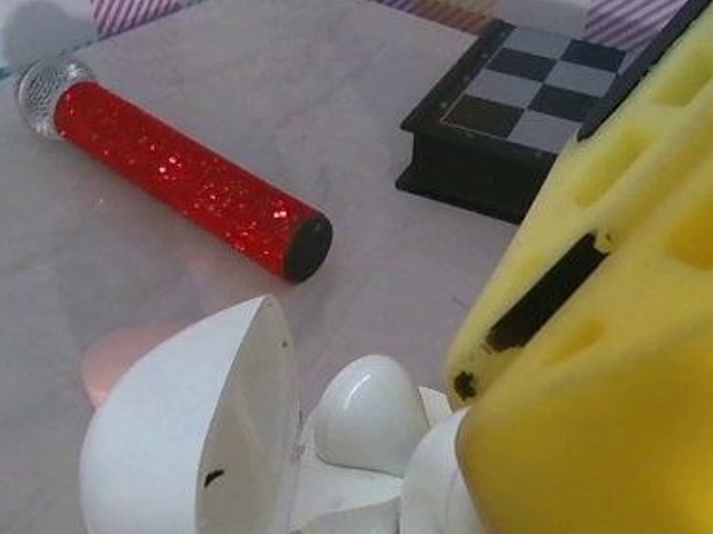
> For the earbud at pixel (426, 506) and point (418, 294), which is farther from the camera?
Between the earbud at pixel (426, 506) and point (418, 294), the greater distance from the camera belongs to point (418, 294).
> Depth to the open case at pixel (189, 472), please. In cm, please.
Looking through the camera, the open case at pixel (189, 472) is about 5.9 centimetres away.
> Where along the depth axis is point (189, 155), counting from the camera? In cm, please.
Point (189, 155) is at a depth of 40.8 centimetres.
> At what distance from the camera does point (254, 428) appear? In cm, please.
Point (254, 428) is at a depth of 7.5 centimetres.
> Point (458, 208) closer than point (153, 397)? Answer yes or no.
no
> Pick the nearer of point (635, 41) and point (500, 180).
Of point (500, 180) and point (635, 41), the one nearer the lens is point (500, 180).
